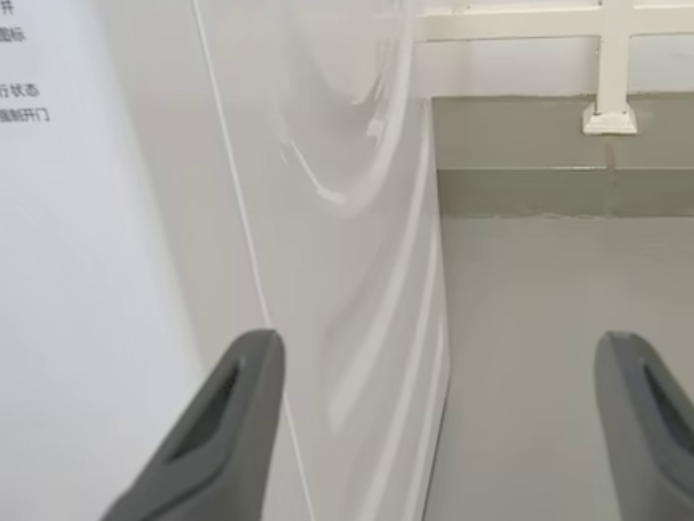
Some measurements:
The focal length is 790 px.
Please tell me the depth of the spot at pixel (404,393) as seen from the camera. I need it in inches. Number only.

23

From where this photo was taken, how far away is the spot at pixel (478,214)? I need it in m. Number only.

1.13

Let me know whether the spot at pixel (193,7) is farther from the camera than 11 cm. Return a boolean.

True

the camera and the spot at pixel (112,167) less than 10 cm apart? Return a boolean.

False

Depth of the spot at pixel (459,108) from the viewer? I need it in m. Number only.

1.26

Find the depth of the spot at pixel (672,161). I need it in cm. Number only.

104

